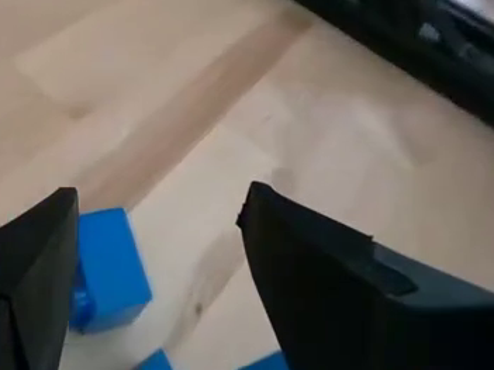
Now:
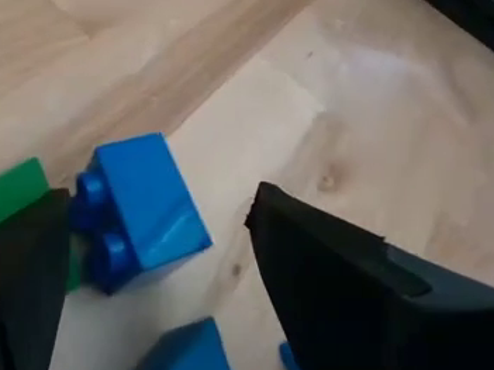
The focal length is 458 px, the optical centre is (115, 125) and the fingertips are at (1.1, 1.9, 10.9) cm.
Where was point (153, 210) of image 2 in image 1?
[111, 271]
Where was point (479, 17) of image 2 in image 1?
[428, 69]
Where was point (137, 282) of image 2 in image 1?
[103, 324]
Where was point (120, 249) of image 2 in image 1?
[83, 298]
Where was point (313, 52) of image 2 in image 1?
[270, 116]
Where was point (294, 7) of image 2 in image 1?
[253, 77]
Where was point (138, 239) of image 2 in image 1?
[97, 291]
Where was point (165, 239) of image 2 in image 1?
[119, 292]
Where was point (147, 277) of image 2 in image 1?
[111, 322]
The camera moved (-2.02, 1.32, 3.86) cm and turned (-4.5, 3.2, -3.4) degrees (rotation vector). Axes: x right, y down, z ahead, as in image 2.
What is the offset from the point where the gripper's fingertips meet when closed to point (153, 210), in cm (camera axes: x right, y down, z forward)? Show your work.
In image 1: (111, 271)
Lens distortion: small
Corrected for the turn = (111, 271) rotated by (4.5, -3.2, 3.4) degrees = (78, 231)
Shift in x = 78 - 153 = -75 px
Pixels from centre = 78 - 115 = -37 px
Depth = (focal length × move right - pixels from centre × move ahead) / shift = (458 × (-2.02) - (-37) × 3.86) / (-75) = (-925.16 - (-142.82)) / (-75) = -782.34 / (-75) = 10.4 cm
Right of the camera = (x - centre x) × depth / focal length = (153 - 115) × 10.4 / 458 = 0.9 cm
Down from the camera = (y - centre y) × depth / focal length = (210 - 125) × 10.4 / 458 = 1.9 cm
Offset = (right, down, depth) - fingertips = (0.9, 1.9, 10.4) - (1.1, 1.9, 10.9) = (-0.2, 0.0, -0.5) cm
Would closing now pinch that exact spot? yes
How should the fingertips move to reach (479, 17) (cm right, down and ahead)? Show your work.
In image 1: (428, 69)
Lens distortion: small
Corrected for the turn = (428, 69) rotated by (4.5, -3.2, 3.4) degrees = (399, 52)
Shift in x = 399 - 479 = -80 px
Pixels from centre = 399 - 115 = 284 px
Depth = (focal length × move right - pixels from centre × move ahead) / shift = (458 × (-2.02) - 284 × 3.86) / (-80) = (-925.16 - 1096.24) / (-80) = -2021.4 / (-80) = 25.3 cm
Right of the camera ≈ 20.4 cm
Down from the camera ≈ -6.0 cm
Offset = (right, down, depth) - fingertips = (20.4, -6.0, 25.3) - (1.1, 1.9, 10.9) = (19.3, -7.9, 14.4) cm
Would closing now pinch that exact spot? no
